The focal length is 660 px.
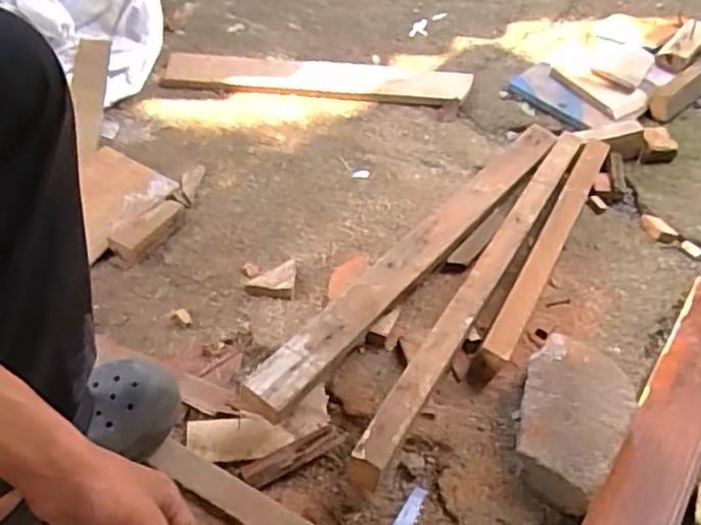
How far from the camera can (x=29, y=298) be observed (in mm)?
519

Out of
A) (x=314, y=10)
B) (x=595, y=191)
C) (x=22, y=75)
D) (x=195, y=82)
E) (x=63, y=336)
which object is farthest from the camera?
(x=314, y=10)

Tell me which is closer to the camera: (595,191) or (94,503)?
(94,503)

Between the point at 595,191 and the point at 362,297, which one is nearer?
the point at 362,297

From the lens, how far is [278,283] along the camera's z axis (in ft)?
3.194

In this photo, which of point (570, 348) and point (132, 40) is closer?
point (570, 348)

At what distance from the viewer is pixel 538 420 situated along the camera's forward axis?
2.558 feet

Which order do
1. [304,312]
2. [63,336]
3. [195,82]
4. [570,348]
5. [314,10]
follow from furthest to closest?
[314,10] > [195,82] > [304,312] > [570,348] > [63,336]

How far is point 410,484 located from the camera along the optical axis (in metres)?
0.805

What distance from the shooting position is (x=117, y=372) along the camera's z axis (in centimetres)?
71.5

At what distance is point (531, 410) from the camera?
791mm

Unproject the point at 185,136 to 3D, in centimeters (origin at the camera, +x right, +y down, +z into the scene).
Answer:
(-30.4, -23.2, 121.2)

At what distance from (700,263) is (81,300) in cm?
97.6

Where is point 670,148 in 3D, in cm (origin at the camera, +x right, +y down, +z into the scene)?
(64.0, -22.8, 131.6)

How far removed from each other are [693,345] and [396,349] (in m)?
0.420

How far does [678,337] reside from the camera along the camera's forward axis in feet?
3.136

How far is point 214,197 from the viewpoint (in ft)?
3.652

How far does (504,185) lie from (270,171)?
1.338ft

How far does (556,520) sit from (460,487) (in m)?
0.116

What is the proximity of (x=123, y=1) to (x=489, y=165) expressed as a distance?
79.4 centimetres

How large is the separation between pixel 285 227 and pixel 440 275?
0.267 meters

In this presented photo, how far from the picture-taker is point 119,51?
1.340 meters

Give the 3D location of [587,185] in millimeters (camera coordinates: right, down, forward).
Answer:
(408, -133, 1136)
